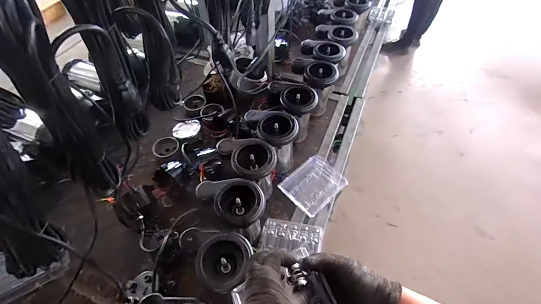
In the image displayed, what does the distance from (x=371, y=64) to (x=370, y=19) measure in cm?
45.7

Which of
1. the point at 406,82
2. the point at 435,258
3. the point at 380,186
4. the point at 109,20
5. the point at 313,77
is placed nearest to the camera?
the point at 109,20

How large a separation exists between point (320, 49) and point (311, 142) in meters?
0.354

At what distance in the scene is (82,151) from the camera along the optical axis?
417 mm

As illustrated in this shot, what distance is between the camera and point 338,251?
5.407 feet

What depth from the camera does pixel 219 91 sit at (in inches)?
42.65

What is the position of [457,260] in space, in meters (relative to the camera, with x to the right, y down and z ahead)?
(1.041, 0.606, 1.498)

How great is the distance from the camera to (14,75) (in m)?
0.278

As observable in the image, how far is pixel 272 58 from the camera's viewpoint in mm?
1177

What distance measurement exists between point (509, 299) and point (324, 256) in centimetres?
165.4

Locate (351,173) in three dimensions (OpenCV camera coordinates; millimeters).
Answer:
(544, 147, 1811)

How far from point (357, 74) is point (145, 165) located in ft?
3.256

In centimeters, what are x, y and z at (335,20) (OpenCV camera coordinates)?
(29.2, -58.6, 119.9)

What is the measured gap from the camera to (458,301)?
1485 mm

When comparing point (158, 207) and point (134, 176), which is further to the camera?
point (134, 176)

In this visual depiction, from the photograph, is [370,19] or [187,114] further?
[370,19]

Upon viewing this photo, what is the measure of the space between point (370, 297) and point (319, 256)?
91mm

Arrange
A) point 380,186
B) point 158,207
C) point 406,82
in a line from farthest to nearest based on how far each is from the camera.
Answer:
point 406,82 → point 380,186 → point 158,207

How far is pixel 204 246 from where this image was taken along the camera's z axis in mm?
575

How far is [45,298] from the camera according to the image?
0.711 m

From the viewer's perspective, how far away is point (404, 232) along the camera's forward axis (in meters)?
1.636

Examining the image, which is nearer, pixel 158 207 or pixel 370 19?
pixel 158 207

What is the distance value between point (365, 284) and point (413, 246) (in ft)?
4.686
